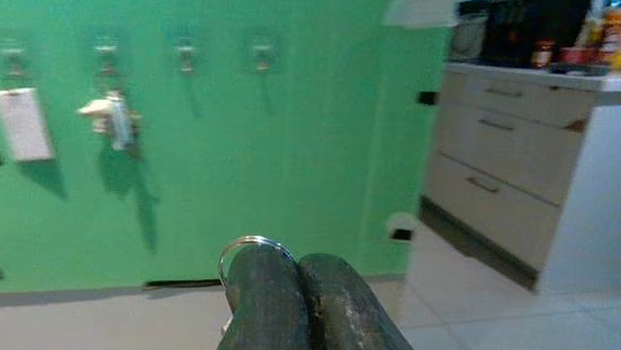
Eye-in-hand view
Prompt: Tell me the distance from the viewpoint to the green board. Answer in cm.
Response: Depth: 55.0 cm.

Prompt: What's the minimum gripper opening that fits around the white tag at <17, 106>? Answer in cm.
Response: It's about 4.6 cm across.

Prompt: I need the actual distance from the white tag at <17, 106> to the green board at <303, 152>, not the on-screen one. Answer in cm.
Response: Just about 31.6 cm.

